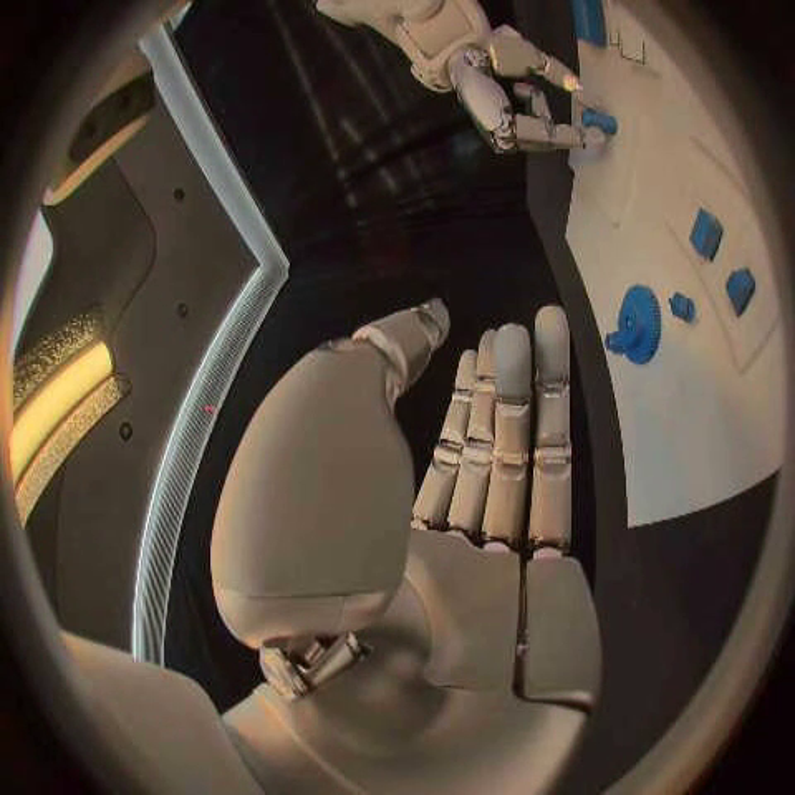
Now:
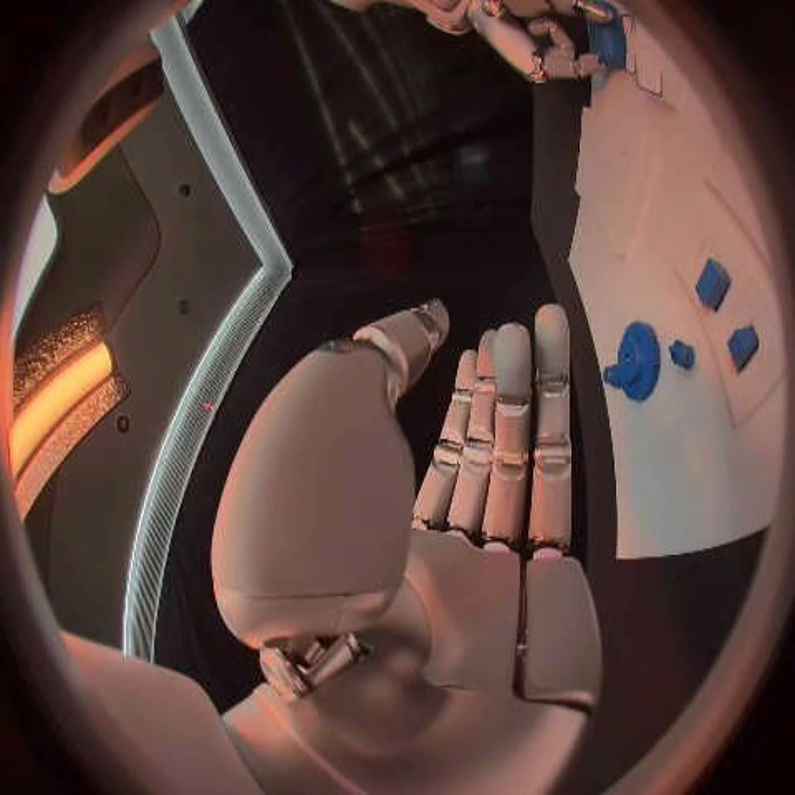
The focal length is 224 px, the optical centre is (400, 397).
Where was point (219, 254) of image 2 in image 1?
[216, 256]
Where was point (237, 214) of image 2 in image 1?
[232, 216]
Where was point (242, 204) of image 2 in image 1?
[237, 206]
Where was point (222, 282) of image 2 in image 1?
[220, 284]
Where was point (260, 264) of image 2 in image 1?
[258, 264]
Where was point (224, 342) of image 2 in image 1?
[223, 343]
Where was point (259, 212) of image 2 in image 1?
[254, 213]
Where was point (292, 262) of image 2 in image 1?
[289, 260]
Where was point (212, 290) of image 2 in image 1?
[210, 293]
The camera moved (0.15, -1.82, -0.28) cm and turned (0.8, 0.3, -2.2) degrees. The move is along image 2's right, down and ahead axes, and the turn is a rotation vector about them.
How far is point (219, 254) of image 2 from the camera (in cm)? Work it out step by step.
Match in image 1: (216, 256)
Lens distortion: too large to triangulate
Depth ≈ 112.6 cm
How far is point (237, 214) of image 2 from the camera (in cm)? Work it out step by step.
Match in image 1: (232, 216)
Lens distortion: too large to triangulate
Depth ≈ 116.9 cm
